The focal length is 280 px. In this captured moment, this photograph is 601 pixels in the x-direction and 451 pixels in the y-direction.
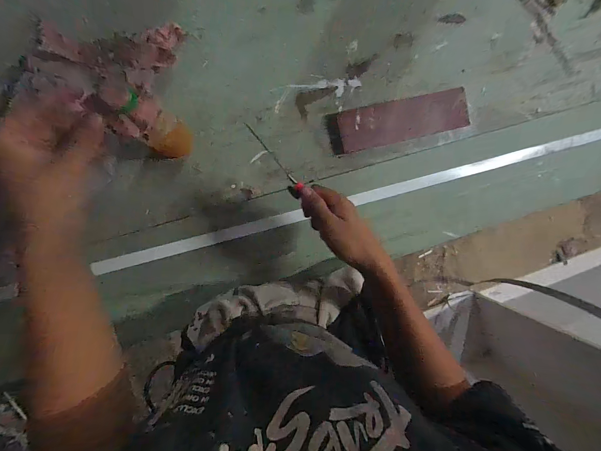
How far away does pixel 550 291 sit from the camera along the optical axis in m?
1.025

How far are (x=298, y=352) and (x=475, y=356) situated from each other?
1.594 metres

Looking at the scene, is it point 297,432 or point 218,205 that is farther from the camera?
point 218,205

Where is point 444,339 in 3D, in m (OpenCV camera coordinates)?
(0.768, 0.607, 1.484)

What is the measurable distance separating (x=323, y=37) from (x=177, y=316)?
546 mm

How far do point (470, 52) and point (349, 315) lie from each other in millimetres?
548

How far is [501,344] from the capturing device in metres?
1.305

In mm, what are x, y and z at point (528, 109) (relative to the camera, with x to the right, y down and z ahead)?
(462, -235, 562)

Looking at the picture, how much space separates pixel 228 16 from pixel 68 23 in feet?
0.815

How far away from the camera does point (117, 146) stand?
410mm

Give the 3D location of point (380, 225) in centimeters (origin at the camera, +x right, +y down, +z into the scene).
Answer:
(15.1, 0.0, 52.6)

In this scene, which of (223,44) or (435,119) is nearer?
(223,44)

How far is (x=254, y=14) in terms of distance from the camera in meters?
0.478

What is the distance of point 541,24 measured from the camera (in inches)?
21.24

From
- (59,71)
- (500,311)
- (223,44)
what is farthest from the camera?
(500,311)

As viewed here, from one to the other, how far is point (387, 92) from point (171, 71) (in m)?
0.371

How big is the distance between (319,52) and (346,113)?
12.0 centimetres

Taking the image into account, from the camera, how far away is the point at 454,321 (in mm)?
1483

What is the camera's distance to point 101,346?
0.969 feet

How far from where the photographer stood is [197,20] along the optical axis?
0.464m

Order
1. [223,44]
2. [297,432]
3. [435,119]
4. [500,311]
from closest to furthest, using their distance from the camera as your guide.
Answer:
[297,432]
[223,44]
[435,119]
[500,311]

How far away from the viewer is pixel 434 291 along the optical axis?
1514 mm
